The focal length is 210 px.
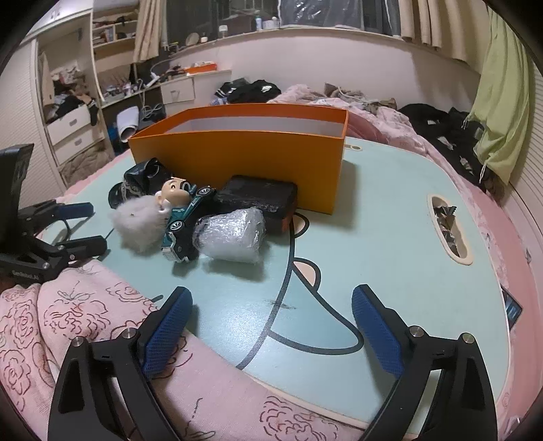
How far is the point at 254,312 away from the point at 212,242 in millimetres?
61

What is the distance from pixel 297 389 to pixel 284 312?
5.5 cm

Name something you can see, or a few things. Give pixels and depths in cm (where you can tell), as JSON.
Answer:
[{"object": "flat black case", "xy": [258, 197], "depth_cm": 17.3}, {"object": "pale green table", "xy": [390, 210], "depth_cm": 19.9}, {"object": "orange box", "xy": [244, 159], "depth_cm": 18.8}, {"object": "bubble-wrapped roll", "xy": [231, 234], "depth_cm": 14.8}, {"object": "green toy car", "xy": [185, 221], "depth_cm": 15.5}, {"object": "pink rose-print quilt", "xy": [68, 322]}]

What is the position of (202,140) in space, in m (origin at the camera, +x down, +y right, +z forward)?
(-0.096, -0.069, 0.183)

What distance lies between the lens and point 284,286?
0.487 feet

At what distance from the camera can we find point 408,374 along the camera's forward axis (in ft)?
0.138

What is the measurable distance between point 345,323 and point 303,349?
0.107ft

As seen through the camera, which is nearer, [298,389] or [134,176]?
[298,389]

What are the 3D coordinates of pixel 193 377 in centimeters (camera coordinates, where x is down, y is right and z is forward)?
(7.1, -3.8, 7.9)

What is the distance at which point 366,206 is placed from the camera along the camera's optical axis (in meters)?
0.209

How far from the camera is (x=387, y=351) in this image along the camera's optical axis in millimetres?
65

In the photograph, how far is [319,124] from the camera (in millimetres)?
262

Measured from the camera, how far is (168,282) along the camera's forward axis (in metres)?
0.156

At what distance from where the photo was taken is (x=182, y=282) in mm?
156

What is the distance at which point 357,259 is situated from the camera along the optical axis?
15.9 centimetres

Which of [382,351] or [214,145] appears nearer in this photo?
[382,351]

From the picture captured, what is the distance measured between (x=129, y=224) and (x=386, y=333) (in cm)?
21.0

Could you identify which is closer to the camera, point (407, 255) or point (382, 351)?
point (382, 351)
